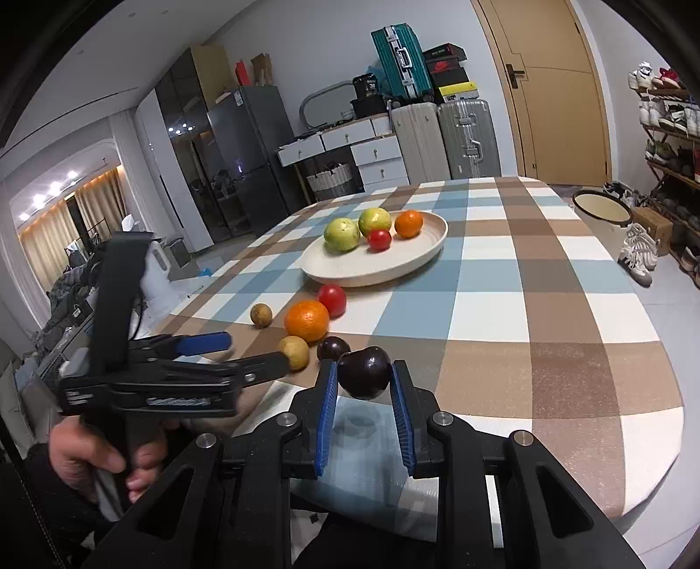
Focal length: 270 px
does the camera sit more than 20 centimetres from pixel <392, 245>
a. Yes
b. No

a.

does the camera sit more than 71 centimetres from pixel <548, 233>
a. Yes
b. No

b.

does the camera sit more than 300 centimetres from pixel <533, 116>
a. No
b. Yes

a.

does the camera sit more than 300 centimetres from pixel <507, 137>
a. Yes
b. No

b.

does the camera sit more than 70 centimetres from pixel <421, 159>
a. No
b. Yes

b.

